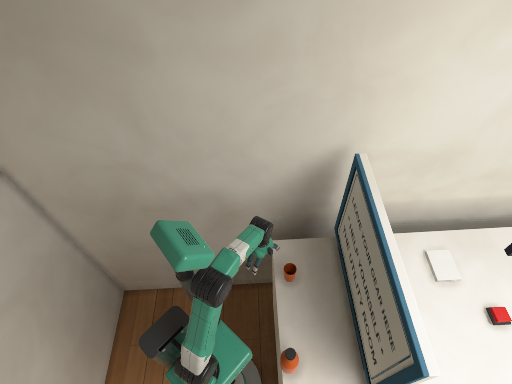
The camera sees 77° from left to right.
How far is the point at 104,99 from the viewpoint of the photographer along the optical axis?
3.676 ft

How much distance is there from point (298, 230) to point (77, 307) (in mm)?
1366

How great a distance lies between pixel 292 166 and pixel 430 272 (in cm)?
82.2

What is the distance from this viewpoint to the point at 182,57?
1008 mm

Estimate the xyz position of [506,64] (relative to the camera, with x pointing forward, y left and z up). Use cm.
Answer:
(107.1, -82.8, 42.2)

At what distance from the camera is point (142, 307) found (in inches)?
95.95

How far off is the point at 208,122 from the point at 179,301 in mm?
1693

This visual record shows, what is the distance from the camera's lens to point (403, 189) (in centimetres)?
160.4

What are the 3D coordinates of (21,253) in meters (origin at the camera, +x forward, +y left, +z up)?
(1.480, 1.072, -0.281)

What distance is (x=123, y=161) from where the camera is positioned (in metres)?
1.37

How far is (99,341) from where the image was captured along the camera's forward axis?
211.2 cm

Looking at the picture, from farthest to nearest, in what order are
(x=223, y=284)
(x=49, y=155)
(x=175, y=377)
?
1. (x=49, y=155)
2. (x=175, y=377)
3. (x=223, y=284)

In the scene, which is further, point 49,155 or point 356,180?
point 49,155

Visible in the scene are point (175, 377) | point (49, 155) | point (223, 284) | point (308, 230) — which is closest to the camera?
point (223, 284)

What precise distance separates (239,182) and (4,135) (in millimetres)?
939

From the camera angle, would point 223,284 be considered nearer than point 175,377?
Yes

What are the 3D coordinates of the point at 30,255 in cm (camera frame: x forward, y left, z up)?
(153.6, 107.0, -30.1)

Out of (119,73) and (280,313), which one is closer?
(119,73)

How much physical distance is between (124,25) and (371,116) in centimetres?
88.7

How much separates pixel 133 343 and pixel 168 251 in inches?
73.03

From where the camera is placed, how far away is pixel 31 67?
3.333ft

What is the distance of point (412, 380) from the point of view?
840 mm

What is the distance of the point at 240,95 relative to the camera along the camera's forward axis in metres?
1.13
